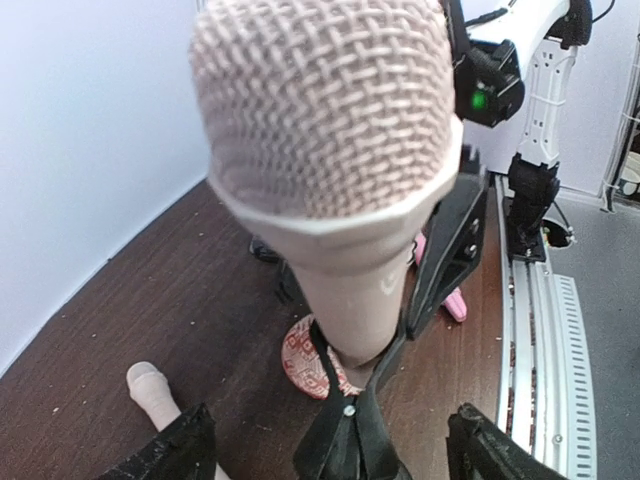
Tell me the distance between the camera and the spot at (164, 205). Report lengths in centimetres. -> 75.1 cm
Tell me the distance between the camera and the spot at (240, 421). Report lengths in centimetres. -> 33.3 cm
Tell me the distance between the camera and the spot at (134, 348). Report lengths in centimetres. -> 41.5 cm
Tell me the distance between the camera and the spot at (191, 240). Report lengths in centimetres. -> 61.1 cm
Tell me the distance between the camera and the spot at (609, 247). Report lengths in centimetres. -> 49.3 cm
Tell me the distance between the camera and the spot at (579, 424). Report lengths in centimetres. -> 27.4 cm
In three-dimensional space, how far apart are the spot at (579, 424) and the spot at (240, 421)? Report lengths in centimetres. -> 38.7 cm
Could you estimate how far the spot at (211, 275) is from the camera? Report lengths in centimetres. -> 52.9 cm
